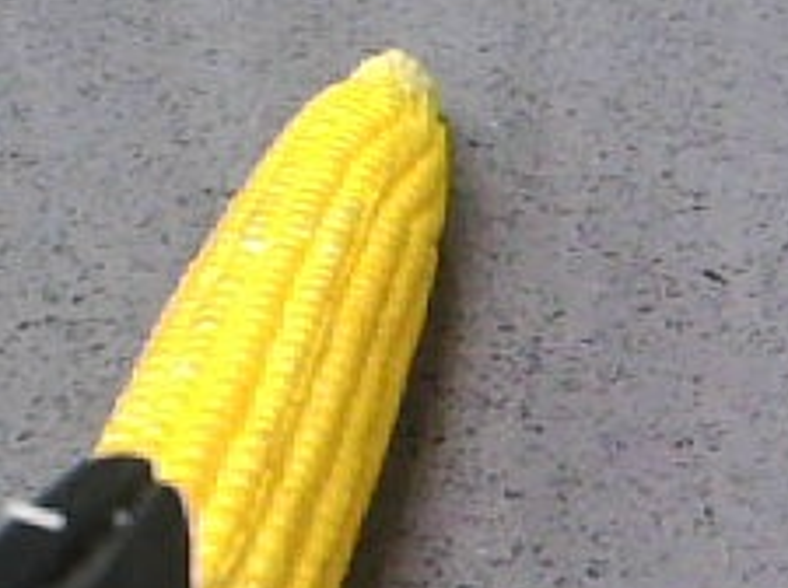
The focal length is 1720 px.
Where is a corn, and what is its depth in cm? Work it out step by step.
Location: (257, 404)
Edges: (149, 343), (389, 420)
Size in pixels = √((389 − 149)² + (420 − 343)²) = 252 px
Physical size ≈ 4.7 cm
Depth = focal length × physical size / size in pixels = 1720 × 4.7 / 252 = 32.1 cm
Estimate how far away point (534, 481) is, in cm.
35.2
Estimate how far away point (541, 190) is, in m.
0.429
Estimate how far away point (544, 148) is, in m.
0.442
